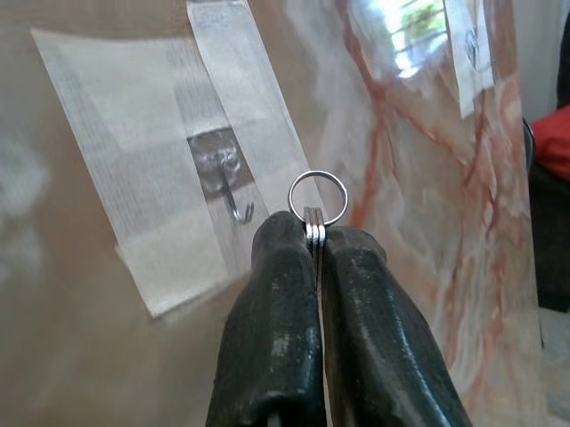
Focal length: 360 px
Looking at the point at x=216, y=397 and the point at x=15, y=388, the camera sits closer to the point at x=216, y=397.
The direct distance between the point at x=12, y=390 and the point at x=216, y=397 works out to 3.2 inches.
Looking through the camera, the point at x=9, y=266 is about 3.9 inches away.
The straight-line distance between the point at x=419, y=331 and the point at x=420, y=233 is 8.6 inches.
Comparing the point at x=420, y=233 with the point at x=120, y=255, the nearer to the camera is the point at x=120, y=255.
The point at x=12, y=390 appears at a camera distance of 3.9 inches.
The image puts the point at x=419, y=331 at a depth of 2.3 inches.
